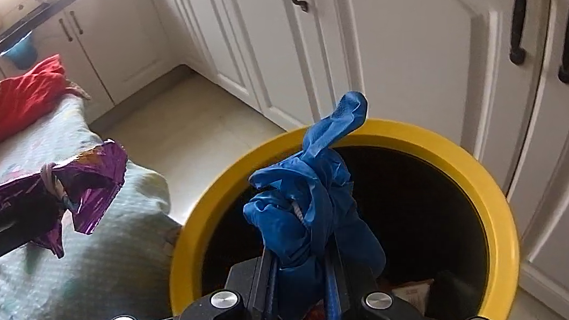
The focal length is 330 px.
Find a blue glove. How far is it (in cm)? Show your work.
Position in the image: (304, 204)
Endpoints: (246, 218), (356, 206)
Apparent size = √((356 - 246)² + (218 - 206)²) = 111 px
Physical size ≈ 3.7 cm
Depth = focal length · physical size / apparent size = 330 · 3.7 / 111 = 11.0 cm
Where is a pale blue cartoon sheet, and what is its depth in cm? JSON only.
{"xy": [38, 305], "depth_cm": 18.4}
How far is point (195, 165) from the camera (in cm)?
117.5
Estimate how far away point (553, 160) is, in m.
0.329
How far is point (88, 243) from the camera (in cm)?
22.1
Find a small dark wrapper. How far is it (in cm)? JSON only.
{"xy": [86, 184], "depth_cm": 13.2}
